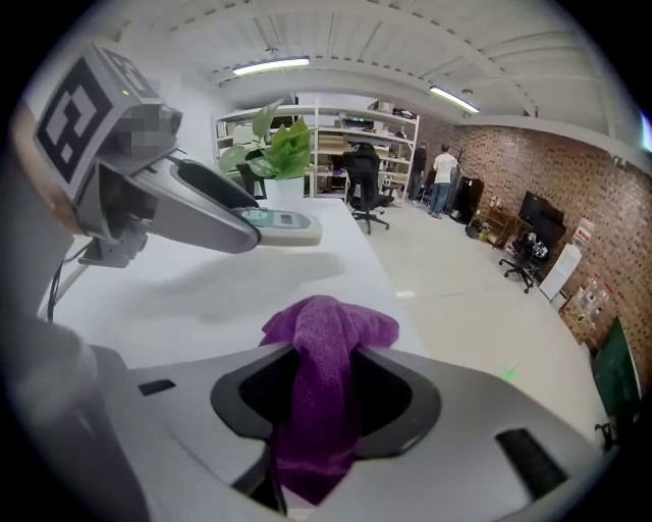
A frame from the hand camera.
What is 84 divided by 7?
84 divided by 7 is 12.

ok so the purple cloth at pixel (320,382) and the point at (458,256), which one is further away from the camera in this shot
That's the point at (458,256).

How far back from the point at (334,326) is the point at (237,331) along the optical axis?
That's about 2.0 cm.

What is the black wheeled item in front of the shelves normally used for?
Sitting on at a desk

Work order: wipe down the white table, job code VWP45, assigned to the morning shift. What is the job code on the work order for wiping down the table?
VWP45

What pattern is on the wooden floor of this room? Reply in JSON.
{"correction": "The floor is not wooden; it is a smooth, pale, plain floor."}

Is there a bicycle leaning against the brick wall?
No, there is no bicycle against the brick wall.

